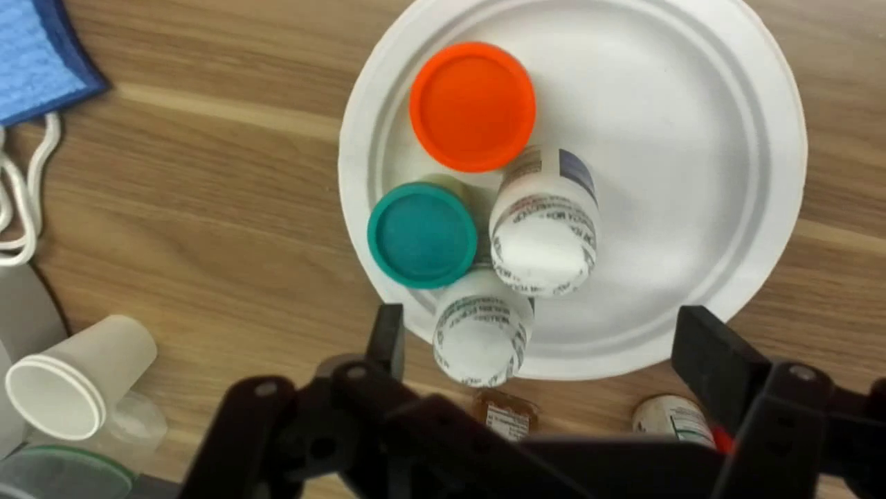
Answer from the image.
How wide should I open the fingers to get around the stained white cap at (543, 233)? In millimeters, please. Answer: 39 mm
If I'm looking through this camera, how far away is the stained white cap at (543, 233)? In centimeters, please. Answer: 19 cm
